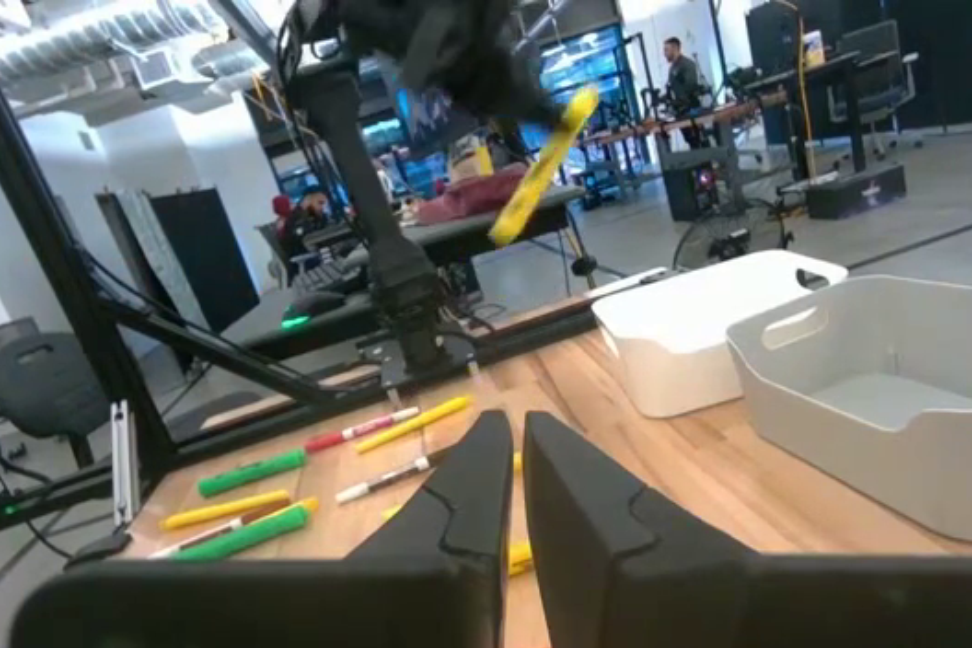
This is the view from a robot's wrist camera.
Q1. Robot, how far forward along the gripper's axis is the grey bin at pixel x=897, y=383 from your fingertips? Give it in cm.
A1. About 29.9 cm.

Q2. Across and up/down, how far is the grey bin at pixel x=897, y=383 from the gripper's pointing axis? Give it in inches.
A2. Right: 12.2 in and down: 5.1 in.

